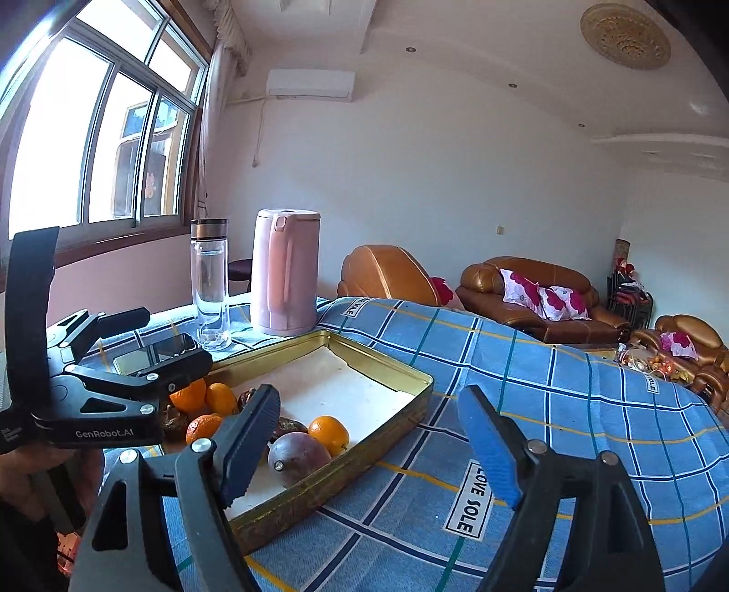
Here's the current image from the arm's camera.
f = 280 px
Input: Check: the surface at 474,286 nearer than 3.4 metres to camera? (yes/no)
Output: Yes.
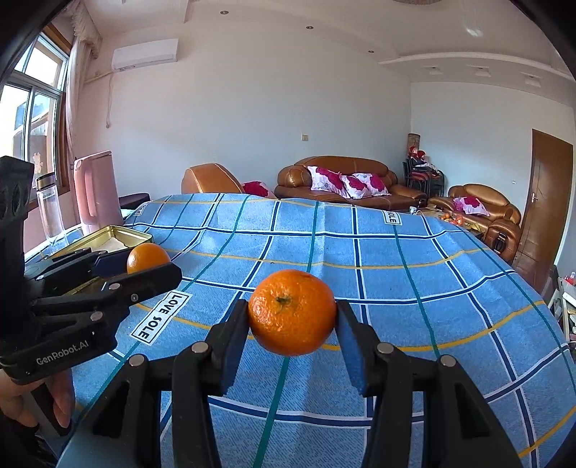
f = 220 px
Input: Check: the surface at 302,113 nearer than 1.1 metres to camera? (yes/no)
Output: No.
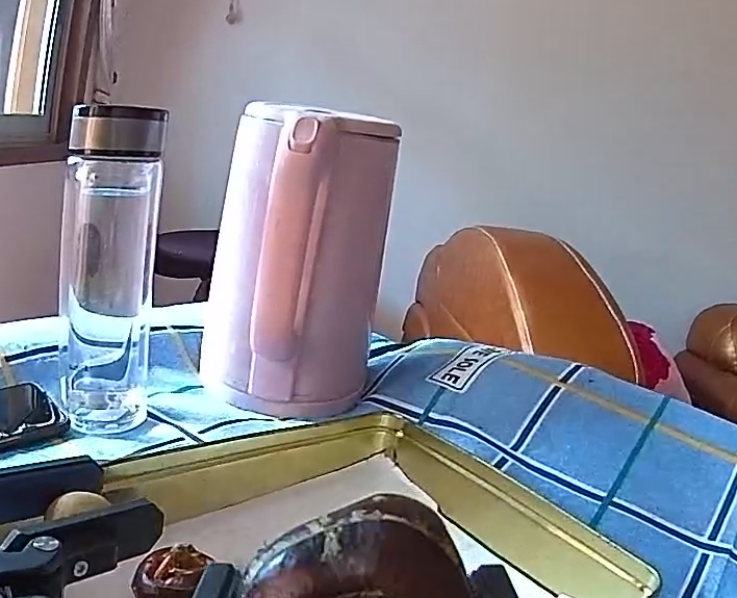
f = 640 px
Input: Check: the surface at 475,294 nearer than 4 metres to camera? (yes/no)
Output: Yes.
